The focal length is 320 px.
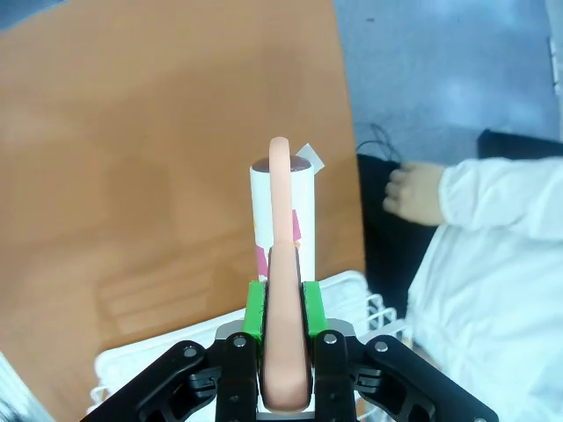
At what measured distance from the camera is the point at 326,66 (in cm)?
37.0

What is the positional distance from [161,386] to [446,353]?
513mm

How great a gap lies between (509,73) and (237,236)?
87.25 inches

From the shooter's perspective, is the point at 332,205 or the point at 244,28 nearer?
the point at 244,28

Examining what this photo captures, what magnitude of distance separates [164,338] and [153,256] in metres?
0.12

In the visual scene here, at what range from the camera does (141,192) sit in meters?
0.34

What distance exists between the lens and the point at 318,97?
1.243 feet

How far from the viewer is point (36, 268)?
0.31 metres

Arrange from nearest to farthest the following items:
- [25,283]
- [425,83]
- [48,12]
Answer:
[48,12]
[25,283]
[425,83]

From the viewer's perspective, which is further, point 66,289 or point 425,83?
point 425,83

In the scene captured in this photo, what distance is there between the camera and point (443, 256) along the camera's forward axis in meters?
0.46

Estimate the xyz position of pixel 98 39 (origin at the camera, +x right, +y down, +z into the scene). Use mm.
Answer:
(-200, -195, 273)

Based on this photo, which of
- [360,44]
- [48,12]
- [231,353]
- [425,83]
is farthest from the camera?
[425,83]

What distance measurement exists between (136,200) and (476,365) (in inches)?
20.63

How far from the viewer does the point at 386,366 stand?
95 millimetres

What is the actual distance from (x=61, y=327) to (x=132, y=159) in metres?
0.25

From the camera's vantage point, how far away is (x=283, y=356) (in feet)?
0.36

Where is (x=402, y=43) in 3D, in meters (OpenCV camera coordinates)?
(0.575, -0.817, 1.284)

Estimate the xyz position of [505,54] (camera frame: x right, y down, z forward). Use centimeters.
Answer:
(148.5, -106.6, 154.2)

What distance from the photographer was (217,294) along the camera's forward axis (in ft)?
1.34

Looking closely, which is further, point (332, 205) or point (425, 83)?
point (425, 83)

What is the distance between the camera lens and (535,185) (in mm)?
288

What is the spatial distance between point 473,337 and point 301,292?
15.53 inches
